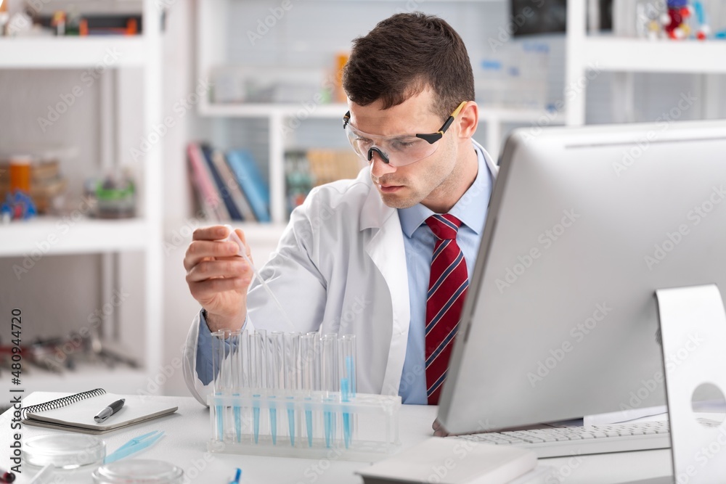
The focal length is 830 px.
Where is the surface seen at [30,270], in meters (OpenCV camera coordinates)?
(-1.32, 0.11, 3.29)

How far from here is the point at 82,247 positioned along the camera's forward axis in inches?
114

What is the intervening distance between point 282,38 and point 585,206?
9.33 ft

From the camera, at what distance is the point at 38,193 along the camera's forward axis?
2947mm

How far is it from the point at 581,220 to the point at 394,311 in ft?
2.44

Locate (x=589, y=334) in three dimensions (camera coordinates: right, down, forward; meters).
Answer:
(0.28, 0.12, 1.04)

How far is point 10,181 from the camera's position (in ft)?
9.42

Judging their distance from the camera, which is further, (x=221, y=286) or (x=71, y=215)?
(x=71, y=215)

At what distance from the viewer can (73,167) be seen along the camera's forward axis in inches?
128

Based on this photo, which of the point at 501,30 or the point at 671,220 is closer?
the point at 671,220

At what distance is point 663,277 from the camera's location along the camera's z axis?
1.05 m

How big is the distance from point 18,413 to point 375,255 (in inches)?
29.1

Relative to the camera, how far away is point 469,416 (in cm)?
100

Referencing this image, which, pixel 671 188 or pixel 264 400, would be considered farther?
pixel 264 400

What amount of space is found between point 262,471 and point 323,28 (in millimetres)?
2725

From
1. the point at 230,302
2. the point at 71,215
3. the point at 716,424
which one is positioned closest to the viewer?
the point at 716,424

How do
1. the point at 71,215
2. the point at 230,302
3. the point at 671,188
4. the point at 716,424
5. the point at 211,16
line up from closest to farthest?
the point at 671,188 < the point at 716,424 < the point at 230,302 < the point at 71,215 < the point at 211,16

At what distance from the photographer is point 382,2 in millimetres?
3527

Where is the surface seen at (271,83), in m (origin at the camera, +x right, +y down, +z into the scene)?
(-0.39, -0.66, 3.46)

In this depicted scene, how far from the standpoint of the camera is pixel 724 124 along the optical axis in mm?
1021

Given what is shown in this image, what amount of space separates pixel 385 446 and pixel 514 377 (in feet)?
0.95

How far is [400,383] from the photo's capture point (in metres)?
1.67

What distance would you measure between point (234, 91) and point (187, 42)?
0.31m
